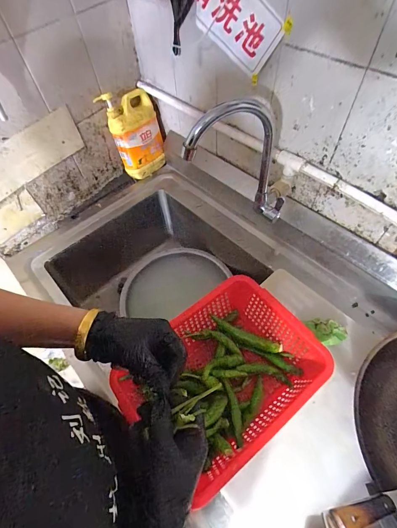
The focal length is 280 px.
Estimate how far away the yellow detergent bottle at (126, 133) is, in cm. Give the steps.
Opposite edges: (106, 92), (146, 178)
True size: about 28.8 cm
Size in pixels = sqrt((146 - 106)^2 + (178 - 92)^2) = 95 px
Depth = focal length * true size / size in pixels = 280 * 28.8 / 95 = 84.9 cm
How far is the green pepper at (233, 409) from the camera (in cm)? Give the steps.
Opposite edges: (228, 380), (242, 446)
True size: about 11.4 cm
Size in pixels = sqrt((242 - 228)^2 + (446 - 380)^2) = 67 px
Depth = focal length * true size / size in pixels = 280 * 11.4 / 67 = 47.6 cm
